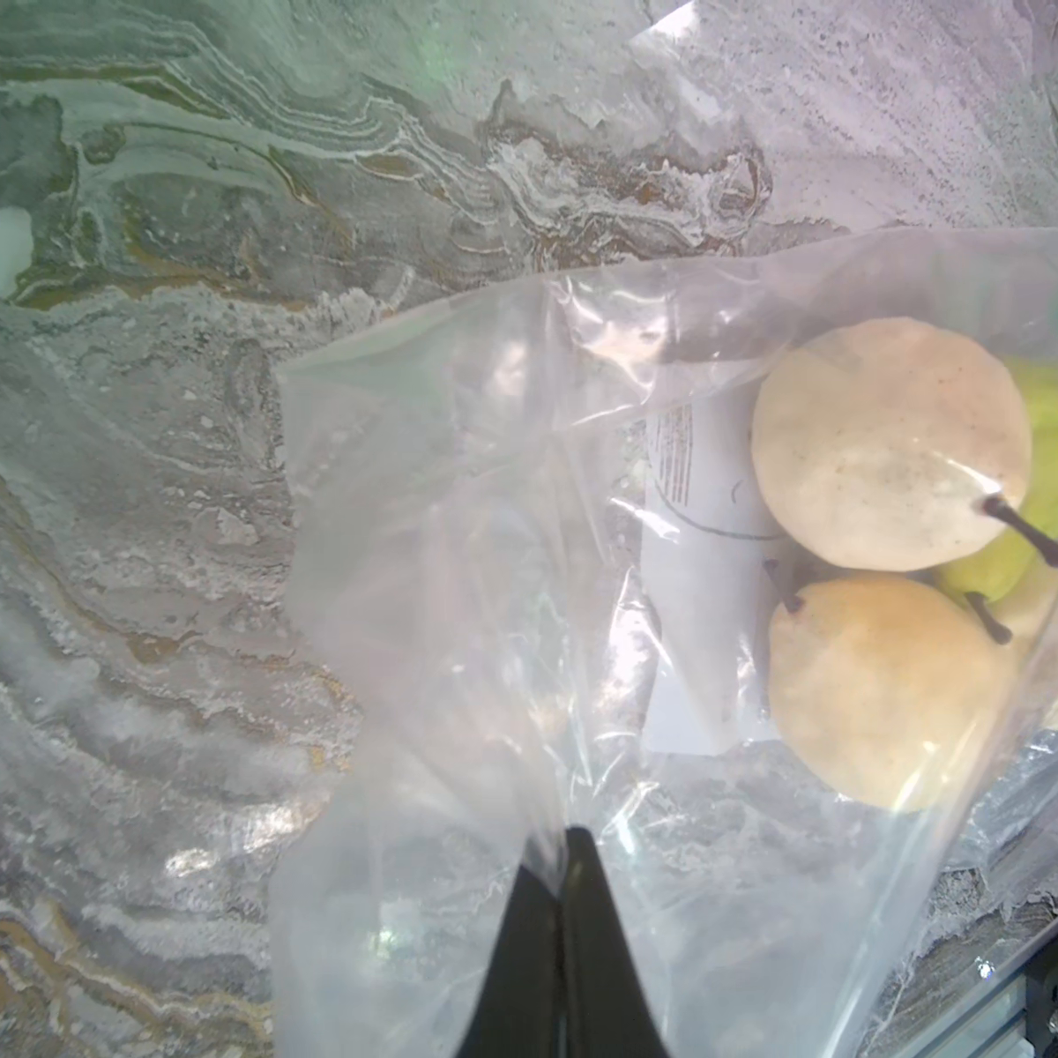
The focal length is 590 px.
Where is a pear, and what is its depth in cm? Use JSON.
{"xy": [887, 670], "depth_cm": 18.1}
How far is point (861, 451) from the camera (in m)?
0.177
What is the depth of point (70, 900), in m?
0.150
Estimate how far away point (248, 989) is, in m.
0.171
